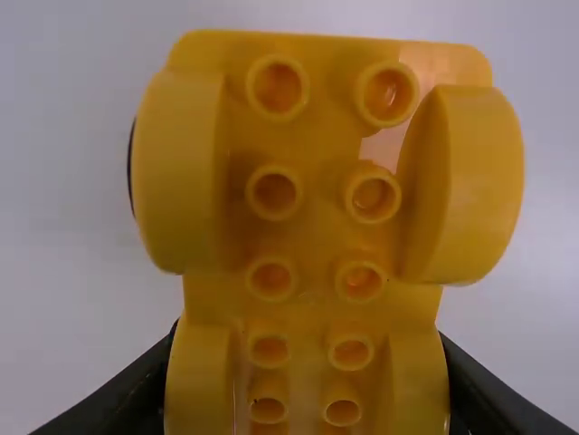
Pick the farther one: the point at (x=118, y=302) or the point at (x=378, y=419). Use a full sentence.
Between the point at (x=118, y=302) and the point at (x=378, y=419), the object deeper in the scene is the point at (x=118, y=302).
Depth check: which is nearer the camera, the point at (x=323, y=222) or the point at (x=501, y=369)? Use a full sentence.
Between the point at (x=323, y=222) and the point at (x=501, y=369), the one closer to the camera is the point at (x=323, y=222).
In terms of depth, which comes first from the camera: the point at (x=283, y=176) or the point at (x=164, y=279)? Use a full sentence.
When the point at (x=283, y=176) and the point at (x=164, y=279) are compared by distance to the camera, the closer is the point at (x=283, y=176).
Looking at this photo, what's the depth of the point at (x=374, y=330)? In mm, please. No need to be exact. Use a full sentence.
The point at (x=374, y=330) sits 73 millimetres from the camera.
